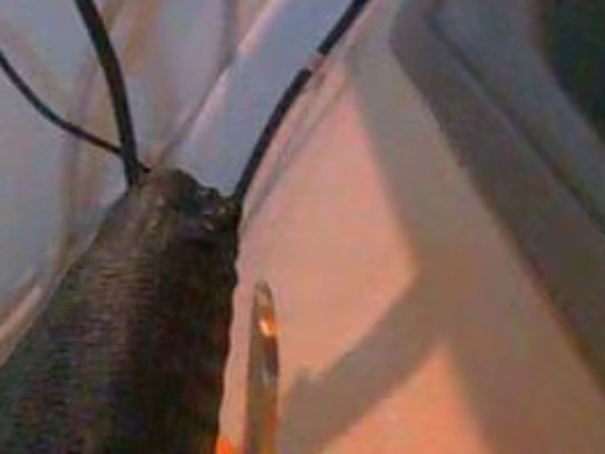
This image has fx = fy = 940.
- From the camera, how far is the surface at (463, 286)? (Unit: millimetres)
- The surface at (463, 286) sits about 252 millimetres away.
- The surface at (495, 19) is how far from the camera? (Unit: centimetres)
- Roughly 31 centimetres from the viewpoint.
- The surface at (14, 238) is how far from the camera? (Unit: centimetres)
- 46 centimetres or so.
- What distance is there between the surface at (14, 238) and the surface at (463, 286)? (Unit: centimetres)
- Approximately 28 centimetres.
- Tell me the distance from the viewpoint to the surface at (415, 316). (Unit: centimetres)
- Roughly 27 centimetres from the viewpoint.
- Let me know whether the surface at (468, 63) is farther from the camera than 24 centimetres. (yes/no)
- yes
